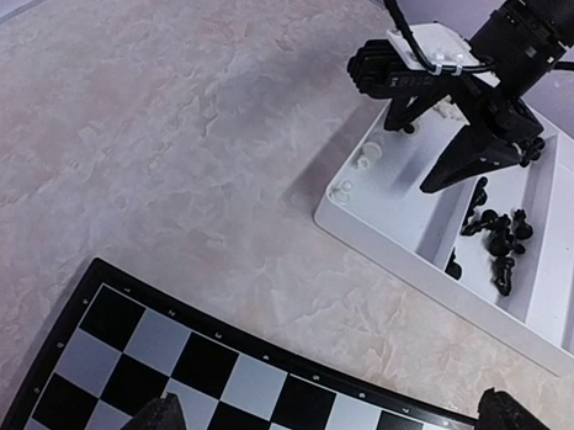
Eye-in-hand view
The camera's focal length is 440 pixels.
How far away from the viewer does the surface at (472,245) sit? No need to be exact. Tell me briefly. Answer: Along the camera's viewing axis, the surface at (472,245) is 35 cm out.
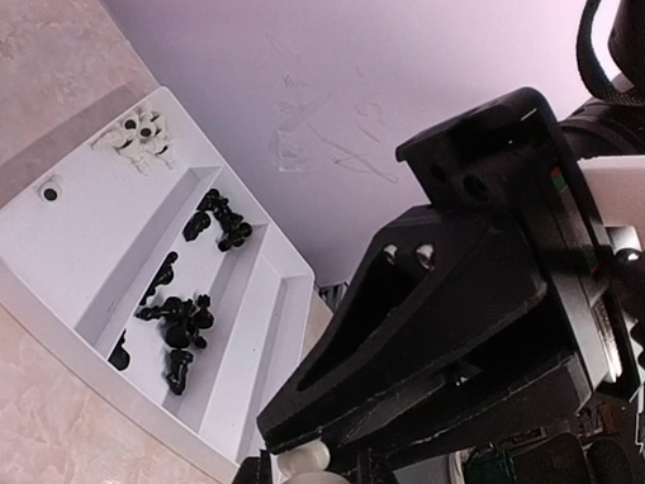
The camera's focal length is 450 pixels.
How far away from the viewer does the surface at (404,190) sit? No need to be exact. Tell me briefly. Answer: Along the camera's viewing axis, the surface at (404,190) is 59 cm out.
